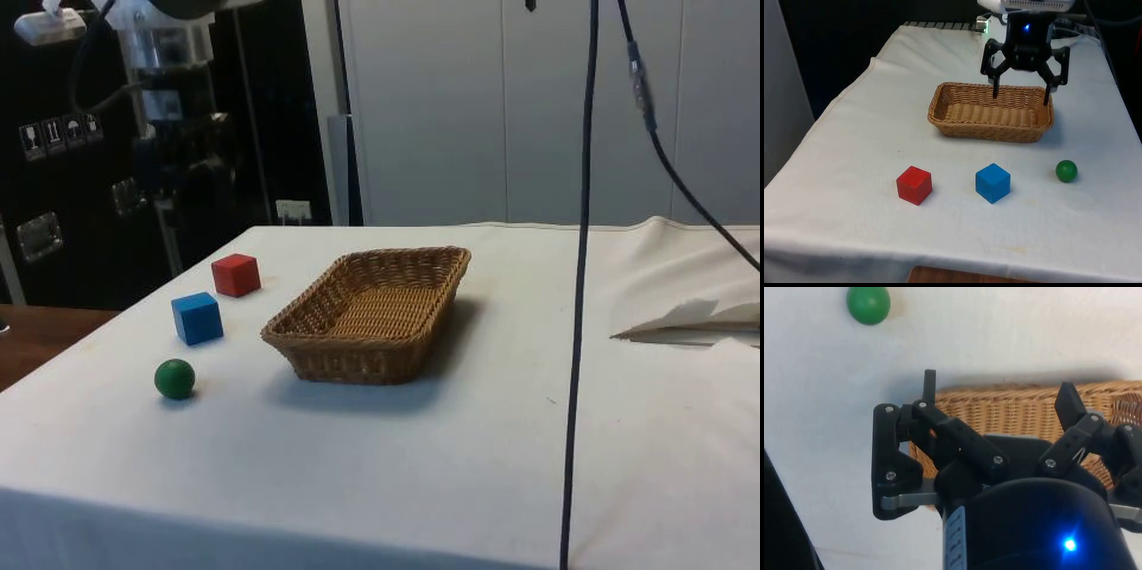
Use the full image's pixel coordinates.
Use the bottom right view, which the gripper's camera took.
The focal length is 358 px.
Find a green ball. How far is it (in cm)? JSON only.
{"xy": [868, 303], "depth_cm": 34.1}
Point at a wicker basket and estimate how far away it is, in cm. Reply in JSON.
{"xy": [1018, 413], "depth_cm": 47.1}
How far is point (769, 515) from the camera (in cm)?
141.0
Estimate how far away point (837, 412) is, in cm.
46.9
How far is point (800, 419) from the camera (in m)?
0.473
